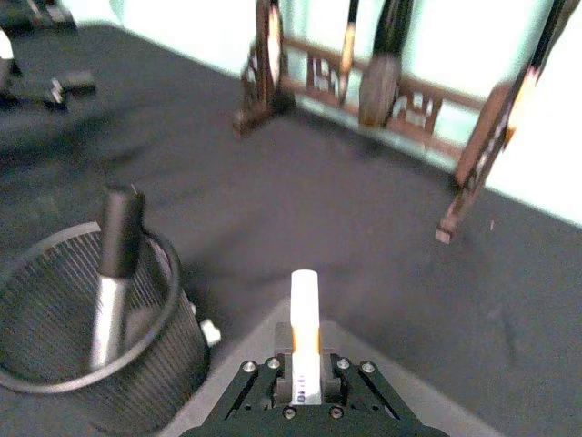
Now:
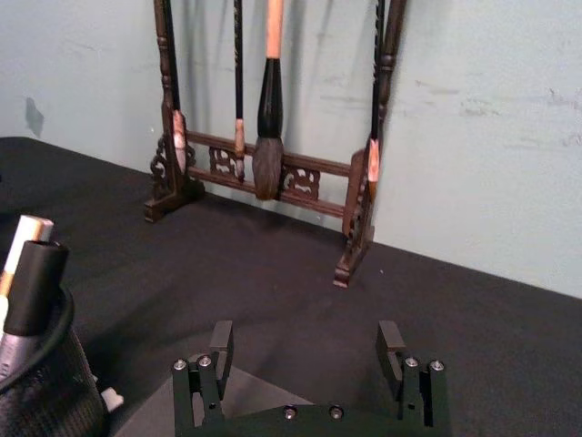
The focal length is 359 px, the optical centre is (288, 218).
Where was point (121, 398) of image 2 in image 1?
[218, 332]
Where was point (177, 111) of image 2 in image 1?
[274, 7]
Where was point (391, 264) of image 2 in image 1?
[505, 219]
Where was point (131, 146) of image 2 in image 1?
[216, 42]
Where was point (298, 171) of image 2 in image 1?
[415, 96]
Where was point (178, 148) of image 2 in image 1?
[272, 55]
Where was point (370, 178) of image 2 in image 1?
[512, 122]
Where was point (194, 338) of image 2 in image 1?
[282, 278]
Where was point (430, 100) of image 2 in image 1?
out of view
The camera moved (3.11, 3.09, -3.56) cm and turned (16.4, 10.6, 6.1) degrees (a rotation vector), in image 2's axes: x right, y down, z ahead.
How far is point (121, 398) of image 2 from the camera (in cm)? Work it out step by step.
In image 1: (218, 332)
Lens distortion: small
Without the rotation = (218, 332) rotated by (-16.4, -10.6, -6.1) degrees = (150, 485)
Parallax in y = 485 - 398 = 87 px
Pixels from centre = 485 - 218 = 267 px
Depth = (focal length * move down - pixels from centre * move ahead) / parallax = (359 * 3.09 - 267 * (-3.56)) / 87 = (1109.31 - (-950.52)) / 87 = 2059.83 / 87 = 23.7 cm
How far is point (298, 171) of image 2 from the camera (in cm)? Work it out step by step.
In image 1: (415, 96)
Lens distortion: small
Without the rotation = (415, 96) rotated by (-16.4, -10.6, -6.1) degrees = (332, 198)
Parallax in x = 332 - 298 = 34 px
Pixels from centre = 332 - 288 = 44 px
Depth = (focal length * move right - pixels from centre * move ahead) / parallax = (359 * 3.11 - 44 * (-3.56)) / 34 = (1116.49 - (-156.64)) / 34 = 1273.13 / 34 = 37.4 cm
